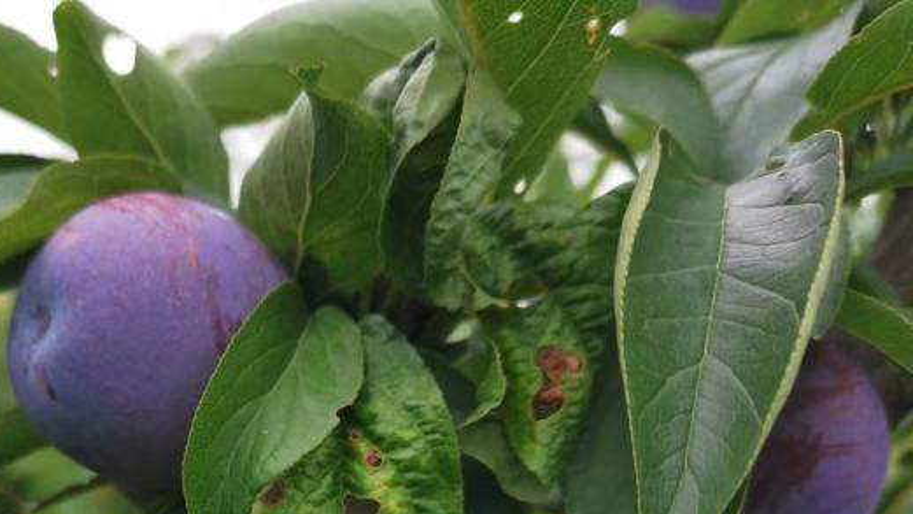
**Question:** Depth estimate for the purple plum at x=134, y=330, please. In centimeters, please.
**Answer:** 35.3 cm

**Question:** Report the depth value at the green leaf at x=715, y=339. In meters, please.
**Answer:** 0.312 m

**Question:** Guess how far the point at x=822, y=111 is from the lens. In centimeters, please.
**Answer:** 36.0 cm

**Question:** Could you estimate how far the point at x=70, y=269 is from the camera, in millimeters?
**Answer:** 354 mm

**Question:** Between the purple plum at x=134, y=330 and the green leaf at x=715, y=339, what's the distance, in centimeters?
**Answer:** 9.9 cm

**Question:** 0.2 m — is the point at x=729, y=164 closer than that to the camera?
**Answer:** no

